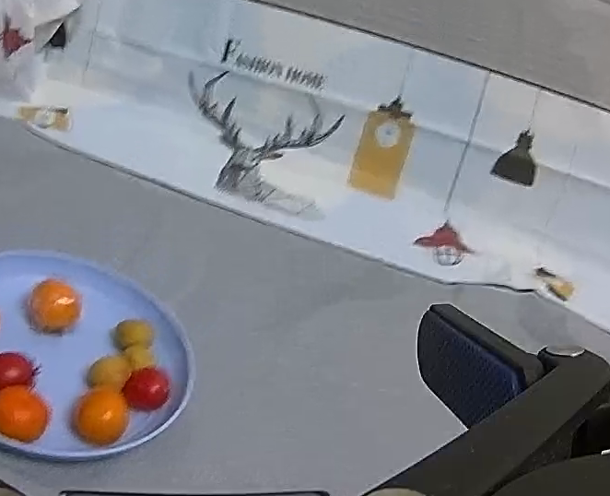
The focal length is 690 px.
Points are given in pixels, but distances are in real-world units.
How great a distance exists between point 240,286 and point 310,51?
0.318 meters

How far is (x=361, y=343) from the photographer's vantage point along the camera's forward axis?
603 millimetres

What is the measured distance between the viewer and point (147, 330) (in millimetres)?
493

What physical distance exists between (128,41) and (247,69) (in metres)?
0.150

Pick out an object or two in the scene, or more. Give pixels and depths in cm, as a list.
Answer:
- light blue plate (173, 356): 48.9 cm
- printed deer cloth (432, 162): 81.7 cm

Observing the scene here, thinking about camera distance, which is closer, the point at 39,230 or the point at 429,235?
the point at 39,230

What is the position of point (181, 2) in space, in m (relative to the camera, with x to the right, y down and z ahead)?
(-0.143, -0.289, 0.768)

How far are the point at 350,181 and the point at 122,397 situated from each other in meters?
0.451

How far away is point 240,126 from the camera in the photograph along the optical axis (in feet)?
2.690

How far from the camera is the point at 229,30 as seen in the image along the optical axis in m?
0.778

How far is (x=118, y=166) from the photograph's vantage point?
0.709 metres

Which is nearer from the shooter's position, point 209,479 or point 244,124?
point 209,479

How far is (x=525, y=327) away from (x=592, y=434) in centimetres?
62.9

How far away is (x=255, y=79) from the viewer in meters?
0.799

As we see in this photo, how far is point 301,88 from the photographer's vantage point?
31.48 inches

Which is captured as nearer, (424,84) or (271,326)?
(271,326)

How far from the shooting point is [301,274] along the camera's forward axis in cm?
66.2

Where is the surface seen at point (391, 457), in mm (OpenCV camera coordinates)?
(67, 157, 499)
